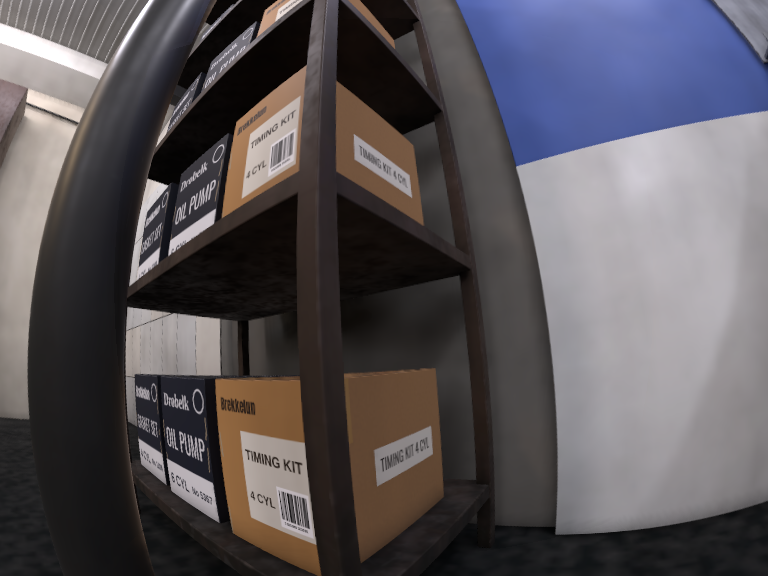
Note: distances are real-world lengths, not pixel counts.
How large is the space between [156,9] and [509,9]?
99.0 centimetres

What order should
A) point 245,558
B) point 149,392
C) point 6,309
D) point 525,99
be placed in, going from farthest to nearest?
point 6,309
point 525,99
point 149,392
point 245,558

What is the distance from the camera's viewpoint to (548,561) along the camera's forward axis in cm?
42.6

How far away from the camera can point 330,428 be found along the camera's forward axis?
10.27 inches

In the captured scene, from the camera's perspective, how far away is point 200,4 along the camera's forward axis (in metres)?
0.249

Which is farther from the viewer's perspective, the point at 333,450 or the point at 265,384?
the point at 265,384

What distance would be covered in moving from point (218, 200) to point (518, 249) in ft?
1.994

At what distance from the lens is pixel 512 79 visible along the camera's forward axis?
726 mm

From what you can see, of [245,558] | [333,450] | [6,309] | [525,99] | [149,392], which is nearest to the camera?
[333,450]

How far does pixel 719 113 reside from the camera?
0.421 m

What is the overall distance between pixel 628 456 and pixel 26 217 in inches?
130.58

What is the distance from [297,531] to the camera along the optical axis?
315 millimetres

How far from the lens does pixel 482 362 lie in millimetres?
611

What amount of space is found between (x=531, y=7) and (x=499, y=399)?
108.4 centimetres

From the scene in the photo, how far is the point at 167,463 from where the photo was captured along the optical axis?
52.2cm

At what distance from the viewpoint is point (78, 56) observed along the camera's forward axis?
1.534m

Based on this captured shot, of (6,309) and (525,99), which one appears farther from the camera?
(6,309)

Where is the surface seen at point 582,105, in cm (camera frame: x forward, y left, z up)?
(61.9, -45.6, 41.9)

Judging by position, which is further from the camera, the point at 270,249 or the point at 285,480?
the point at 270,249

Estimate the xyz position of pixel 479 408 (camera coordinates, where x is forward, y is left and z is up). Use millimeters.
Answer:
(597, -178, -225)

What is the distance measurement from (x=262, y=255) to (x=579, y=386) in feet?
1.976

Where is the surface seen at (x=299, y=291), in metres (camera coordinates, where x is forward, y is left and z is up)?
(0.296, 0.074, -0.003)

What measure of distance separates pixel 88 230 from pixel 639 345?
0.762 meters
